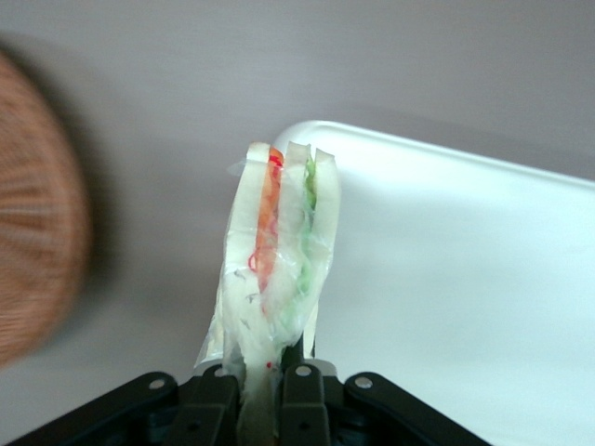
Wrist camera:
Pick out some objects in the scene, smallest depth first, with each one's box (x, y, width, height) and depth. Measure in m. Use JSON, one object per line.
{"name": "brown wicker basket", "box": [0, 53, 90, 313], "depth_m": 0.298}
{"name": "white tray", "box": [276, 122, 319, 324], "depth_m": 0.308}

